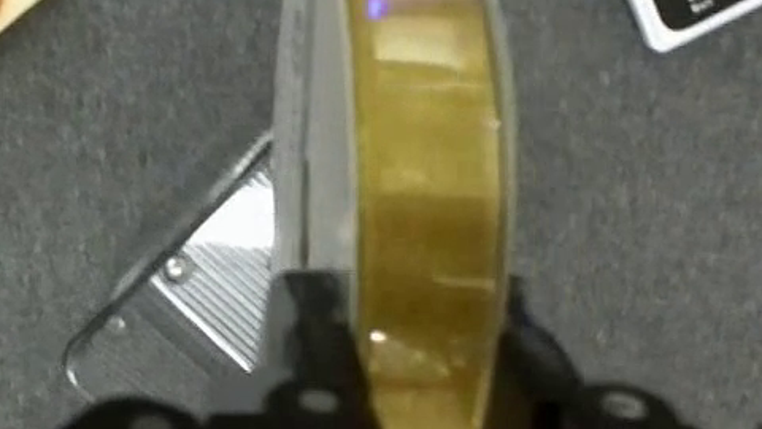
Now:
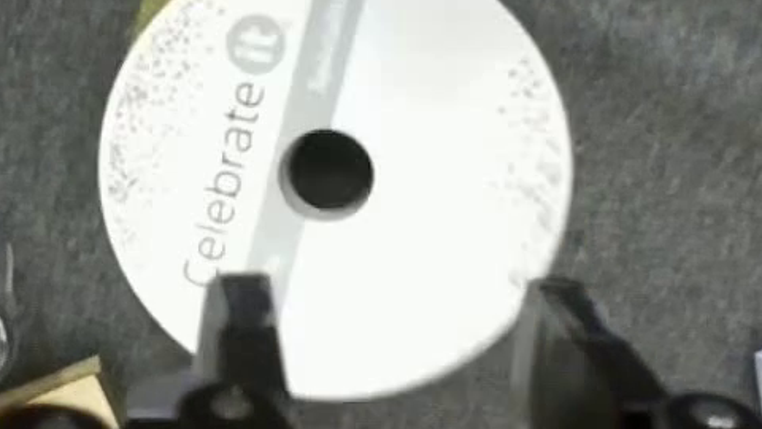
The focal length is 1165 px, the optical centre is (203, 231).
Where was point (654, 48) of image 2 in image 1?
out of view
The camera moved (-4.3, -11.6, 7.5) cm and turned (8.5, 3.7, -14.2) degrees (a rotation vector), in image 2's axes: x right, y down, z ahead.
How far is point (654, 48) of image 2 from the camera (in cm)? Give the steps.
Match in image 1: out of view, so can't triangulate
Depth by eye ≈ 27.6 cm
